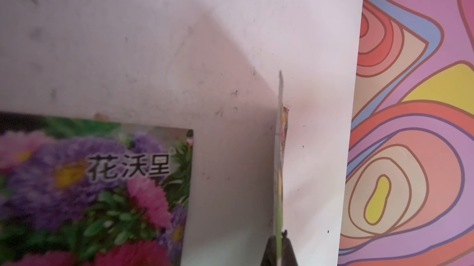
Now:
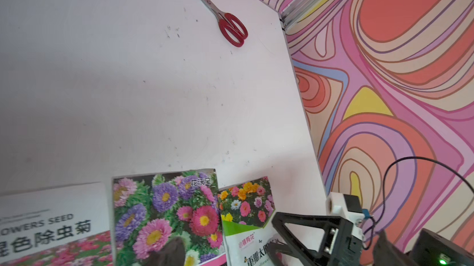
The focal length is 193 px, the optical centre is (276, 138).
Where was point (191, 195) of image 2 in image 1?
[79, 211]
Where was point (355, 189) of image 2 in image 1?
[378, 197]
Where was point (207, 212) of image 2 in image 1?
[137, 263]
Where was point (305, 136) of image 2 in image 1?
[349, 106]
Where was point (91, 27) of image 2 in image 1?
out of view
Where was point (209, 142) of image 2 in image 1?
[193, 47]
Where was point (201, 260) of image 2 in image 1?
out of view
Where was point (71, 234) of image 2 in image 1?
out of view
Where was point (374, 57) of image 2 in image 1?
out of view
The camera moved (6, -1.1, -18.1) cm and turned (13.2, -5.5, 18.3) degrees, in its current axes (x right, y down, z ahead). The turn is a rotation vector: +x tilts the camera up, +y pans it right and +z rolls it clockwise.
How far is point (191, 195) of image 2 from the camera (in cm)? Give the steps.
Match in image 1: (79, 211)
Lens distortion: small
Without the rotation = (79, 211) rotated by (-13.2, 5.5, -18.3) degrees = (127, 321)
Disparity in y = 321 − 195 = 126 px
Pixels from centre = 321 − 138 = 183 px
Depth = (focal length × move down − pixels from centre × move ahead) ÷ disparity = (193 × (-1.1) − 183 × (-18.1)) ÷ 126 = (-212.3 − (-3312.3)) ÷ 126 = 3100 ÷ 126 = 24.6 cm
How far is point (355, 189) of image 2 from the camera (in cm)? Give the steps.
Match in image 1: (378, 197)
Lens distortion: small
Without the rotation = (378, 197) rotated by (-13.2, 5.5, -18.3) degrees = (437, 210)
Disparity in x = 437 − 355 = 82 px
Pixels from centre = 437 − 276 = 161 px
Depth = (focal length × move right − pixels from centre × move ahead) ÷ disparity = (193 × 6 − 161 × (-18.1)) ÷ 82 = (1158 − (-2914.1)) ÷ 82 = 4072.1 ÷ 82 = 49.7 cm
